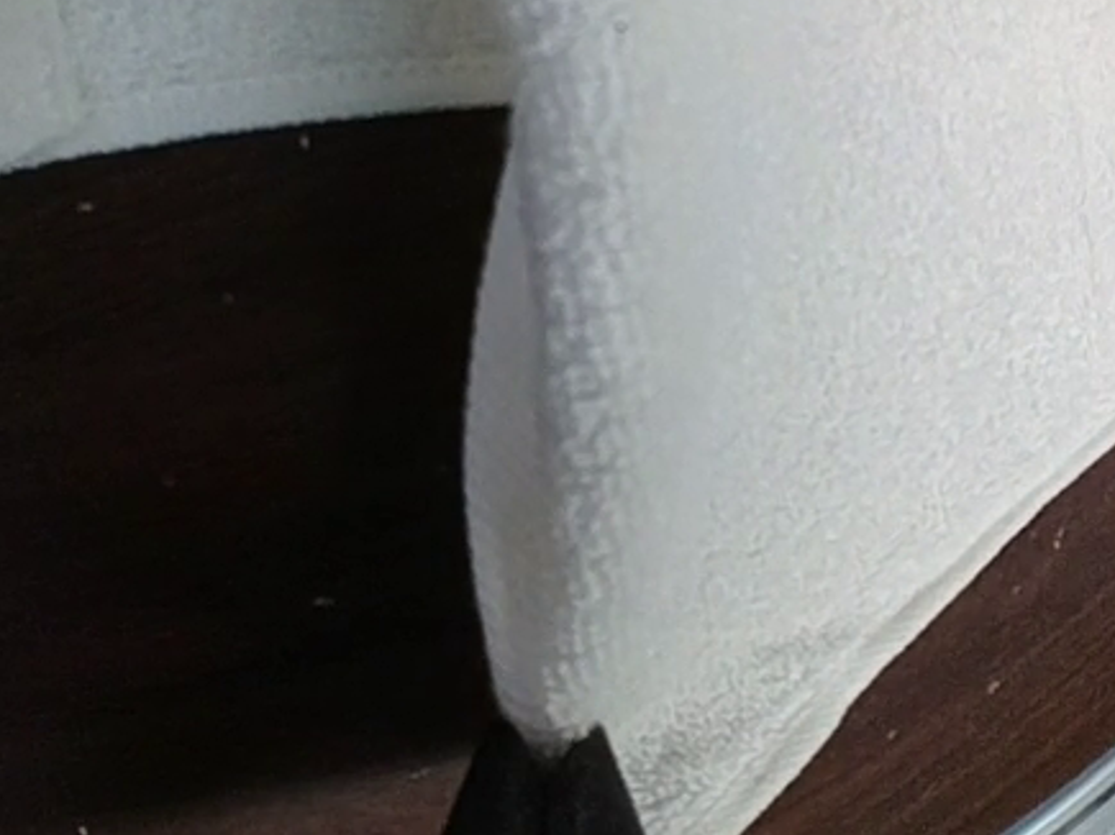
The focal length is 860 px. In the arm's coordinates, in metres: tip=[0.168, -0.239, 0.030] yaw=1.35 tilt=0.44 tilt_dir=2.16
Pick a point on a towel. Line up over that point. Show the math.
Towel: pixel (890, 3)
Where the gripper would land: (492, 669)
Gap right in the image: about 0.059 m
Gap up in the image: about 0.095 m
Image right, in the arm's axes = (cos(yaw), sin(yaw)) = (cos(1.35), sin(1.35)) = (0.219, 0.976)
Image up, in the arm's axes = (-sin(yaw), cos(yaw)) = (-0.976, 0.219)
Move = gap right * image right + gap up * image up = 0.059 * (0.219, 0.976) + 0.095 * (-0.976, 0.219) = (-0.080, 0.078) m
New position = tip + move = (0.168, -0.239) + (-0.080, 0.078) = (0.088, -0.161) m
Distance to move = sqrt((-0.080)^2 + 0.078^2) = 0.112 m
Already lined up (within 0.02 m)? 0.112 >= 0.02, so no
